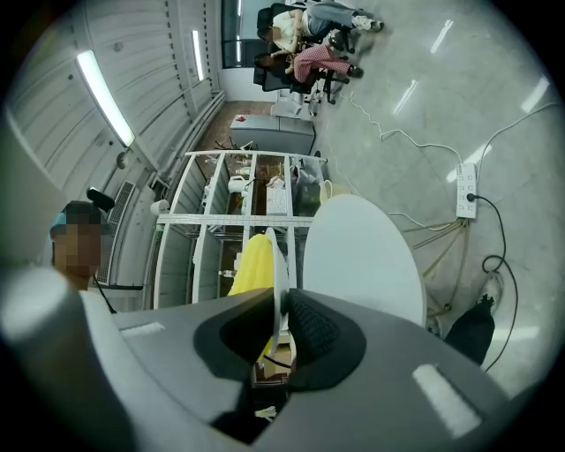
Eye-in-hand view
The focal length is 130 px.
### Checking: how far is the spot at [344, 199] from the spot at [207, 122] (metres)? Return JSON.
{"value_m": 4.01}

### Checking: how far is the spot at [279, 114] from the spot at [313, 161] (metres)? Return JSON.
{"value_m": 1.40}

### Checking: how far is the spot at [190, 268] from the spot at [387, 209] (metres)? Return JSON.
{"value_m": 2.12}

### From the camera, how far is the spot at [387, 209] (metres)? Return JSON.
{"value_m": 0.76}

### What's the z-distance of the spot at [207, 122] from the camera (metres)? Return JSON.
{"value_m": 2.60}

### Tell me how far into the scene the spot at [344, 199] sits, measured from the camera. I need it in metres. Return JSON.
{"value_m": 0.26}

